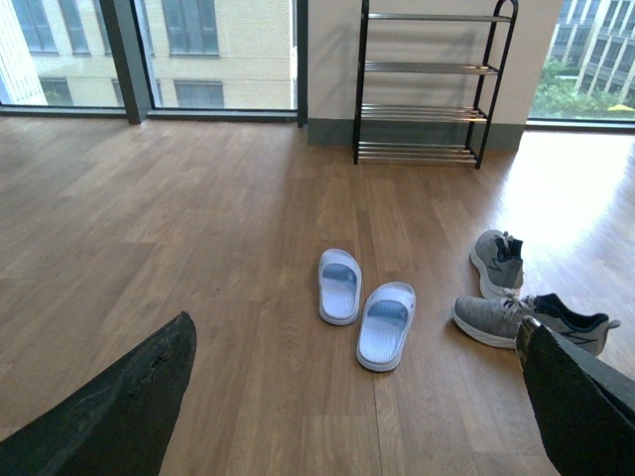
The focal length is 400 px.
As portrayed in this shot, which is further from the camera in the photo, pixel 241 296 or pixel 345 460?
pixel 241 296

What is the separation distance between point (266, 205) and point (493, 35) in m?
1.069

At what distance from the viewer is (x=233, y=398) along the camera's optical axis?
0.657 m

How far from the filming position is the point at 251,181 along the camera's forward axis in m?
1.432

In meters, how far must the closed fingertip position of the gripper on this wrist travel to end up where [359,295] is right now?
0.737

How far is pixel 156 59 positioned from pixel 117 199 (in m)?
1.121

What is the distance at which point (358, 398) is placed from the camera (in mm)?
665

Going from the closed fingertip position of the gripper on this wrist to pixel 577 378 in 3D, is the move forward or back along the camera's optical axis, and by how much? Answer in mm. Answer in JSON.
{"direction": "back", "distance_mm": 24}

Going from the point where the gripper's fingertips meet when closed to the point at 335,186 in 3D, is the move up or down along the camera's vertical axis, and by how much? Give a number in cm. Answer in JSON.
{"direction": "up", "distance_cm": 21.4}

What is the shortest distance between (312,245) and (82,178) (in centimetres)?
97.0

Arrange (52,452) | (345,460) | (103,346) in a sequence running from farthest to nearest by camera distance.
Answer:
(103,346)
(345,460)
(52,452)

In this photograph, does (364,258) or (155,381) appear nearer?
(155,381)

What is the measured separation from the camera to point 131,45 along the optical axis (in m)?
1.869

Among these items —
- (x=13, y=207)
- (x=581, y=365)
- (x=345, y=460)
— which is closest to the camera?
(x=581, y=365)

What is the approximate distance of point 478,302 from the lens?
0.784 m

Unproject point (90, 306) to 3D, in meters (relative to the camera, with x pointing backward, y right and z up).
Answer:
(-0.850, -0.490, -0.141)

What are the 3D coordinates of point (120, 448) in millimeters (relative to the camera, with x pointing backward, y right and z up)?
(-71, -36, -37)

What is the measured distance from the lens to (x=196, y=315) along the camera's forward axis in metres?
0.822

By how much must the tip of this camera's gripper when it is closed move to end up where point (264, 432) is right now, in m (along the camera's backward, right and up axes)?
(-0.504, -0.091, -0.272)

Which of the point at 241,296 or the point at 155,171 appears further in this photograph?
the point at 155,171

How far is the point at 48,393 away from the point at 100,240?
52.3 cm

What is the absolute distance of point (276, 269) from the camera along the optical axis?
97.2cm

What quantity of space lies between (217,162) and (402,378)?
1.196 meters

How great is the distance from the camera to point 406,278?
3.089ft

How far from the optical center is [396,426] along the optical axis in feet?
2.030

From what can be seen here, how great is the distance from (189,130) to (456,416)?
180.3 centimetres

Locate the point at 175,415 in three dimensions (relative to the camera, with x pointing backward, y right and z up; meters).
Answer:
(-0.091, -0.033, -0.040)
